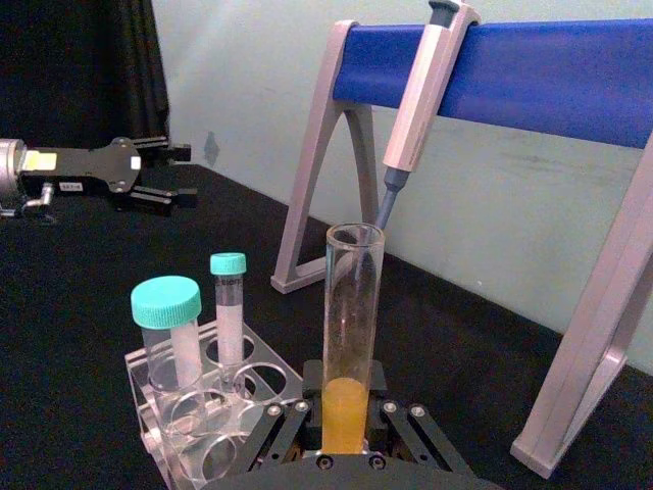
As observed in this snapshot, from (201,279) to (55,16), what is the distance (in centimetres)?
71.4

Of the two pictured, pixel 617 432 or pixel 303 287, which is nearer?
pixel 617 432

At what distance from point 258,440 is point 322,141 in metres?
0.324

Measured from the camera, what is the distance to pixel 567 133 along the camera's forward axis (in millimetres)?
244

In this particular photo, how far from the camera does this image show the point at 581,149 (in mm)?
354

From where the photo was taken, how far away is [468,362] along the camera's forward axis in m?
0.356

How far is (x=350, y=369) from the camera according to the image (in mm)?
127

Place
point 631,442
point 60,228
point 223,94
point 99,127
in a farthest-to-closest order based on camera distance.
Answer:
1. point 99,127
2. point 223,94
3. point 60,228
4. point 631,442

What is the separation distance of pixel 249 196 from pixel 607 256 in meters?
0.593

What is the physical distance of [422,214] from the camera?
1.629 feet

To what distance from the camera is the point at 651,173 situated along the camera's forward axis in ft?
0.693

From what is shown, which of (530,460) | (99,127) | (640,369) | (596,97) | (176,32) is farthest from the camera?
(99,127)

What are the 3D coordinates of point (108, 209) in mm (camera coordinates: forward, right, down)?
(642, -346, -57)

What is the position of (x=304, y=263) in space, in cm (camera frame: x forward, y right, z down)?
(50.8, -2.4, 2.3)

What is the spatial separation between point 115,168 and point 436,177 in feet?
1.120

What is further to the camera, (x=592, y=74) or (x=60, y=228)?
(x=60, y=228)

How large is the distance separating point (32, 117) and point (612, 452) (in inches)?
41.04

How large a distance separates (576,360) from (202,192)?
2.114 ft

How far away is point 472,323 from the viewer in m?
0.409

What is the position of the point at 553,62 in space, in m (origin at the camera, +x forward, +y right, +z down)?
(0.248, 0.143, -0.114)

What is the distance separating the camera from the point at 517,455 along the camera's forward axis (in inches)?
10.56

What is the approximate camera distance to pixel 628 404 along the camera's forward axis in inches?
12.45

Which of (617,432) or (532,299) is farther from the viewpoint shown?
(532,299)
